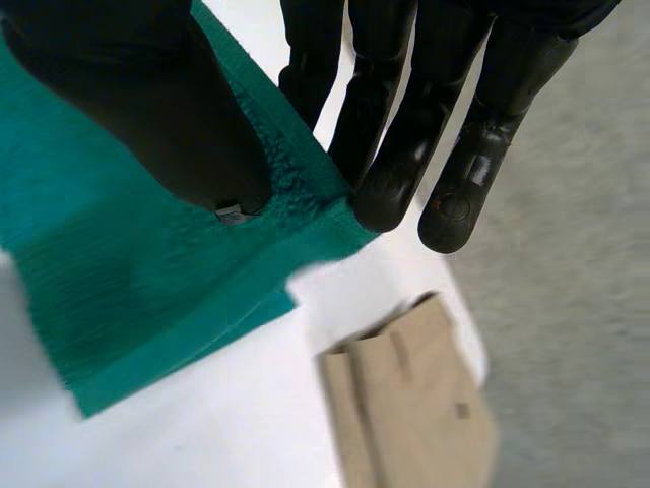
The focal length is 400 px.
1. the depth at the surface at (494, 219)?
0.665 metres.
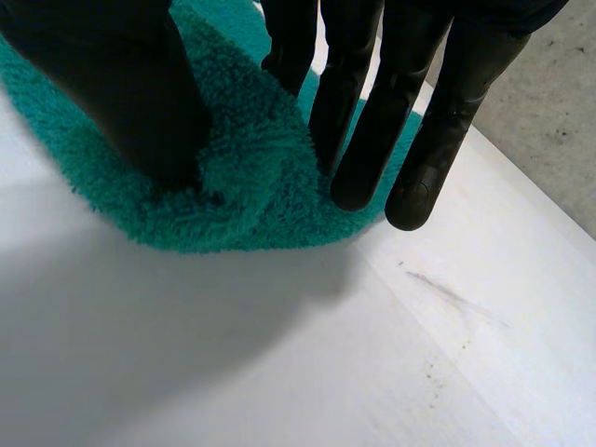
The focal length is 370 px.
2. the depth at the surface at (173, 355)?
0.104 metres.
